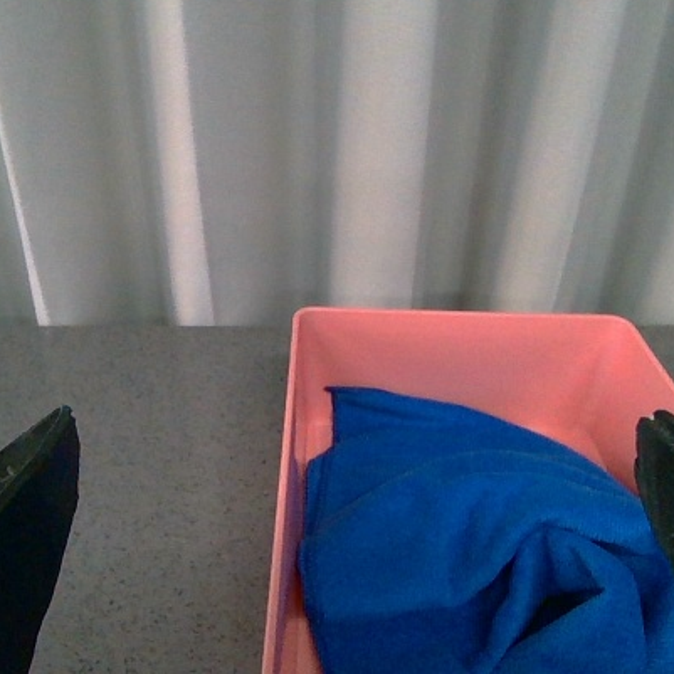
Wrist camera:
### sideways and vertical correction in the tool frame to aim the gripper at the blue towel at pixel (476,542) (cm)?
9.6 centimetres to the right, 24.8 centimetres down

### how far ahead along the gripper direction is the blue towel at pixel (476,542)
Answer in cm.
roughly 17.6 centimetres

